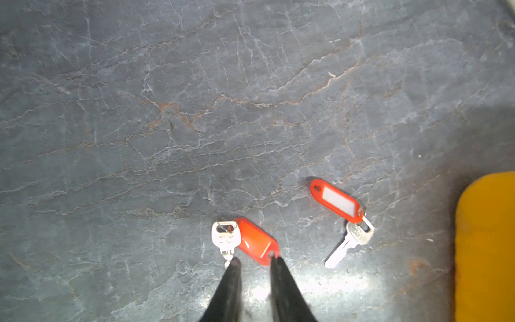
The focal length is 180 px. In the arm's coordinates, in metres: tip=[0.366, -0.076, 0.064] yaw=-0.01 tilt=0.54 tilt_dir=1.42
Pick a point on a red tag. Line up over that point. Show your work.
Red tag: pixel (328, 195)
Where the gripper would land: (250, 230)
Error right in the image ≈ 0.066 m
Error up in the image ≈ 0.028 m
Image right, in the arm's axes = (cos(yaw), sin(yaw)) = (cos(-0.01), sin(-0.01)) = (1.000, -0.010)
Image up, in the arm's axes = (-sin(yaw), cos(yaw)) = (0.010, 1.000)
Move = error right * image right + error up * image up = 0.066 * (1.000, -0.010) + 0.028 * (0.010, 1.000) = (0.066, 0.027) m
New position = tip + move = (0.366, -0.076) + (0.066, 0.027) = (0.432, -0.049) m
Distance to move = sqrt(0.066^2 + 0.027^2) = 0.071 m
Lined up before the move (within 0.02 m)? 0.071 >= 0.02, so no
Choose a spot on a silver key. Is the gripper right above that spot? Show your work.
Silver key: pixel (226, 235)
Where the gripper would land: (250, 230)
Error right in the image ≈ -0.020 m
Error up in the image ≈ -0.002 m
Image right, in the arm's axes = (cos(yaw), sin(yaw)) = (cos(-0.01), sin(-0.01)) = (1.000, -0.010)
Image up, in the arm's axes = (-sin(yaw), cos(yaw)) = (0.010, 1.000)
Move = error right * image right + error up * image up = -0.020 * (1.000, -0.010) + (-0.002) * (0.010, 1.000) = (-0.020, -0.002) m
New position = tip + move = (0.366, -0.076) + (-0.020, -0.002) = (0.346, -0.078) m
Distance to move = sqrt((-0.020)^2 + (-0.002)^2) = 0.02010 m
Lined up (within 0.02 m)? 0.02010 >= 0.02, so no
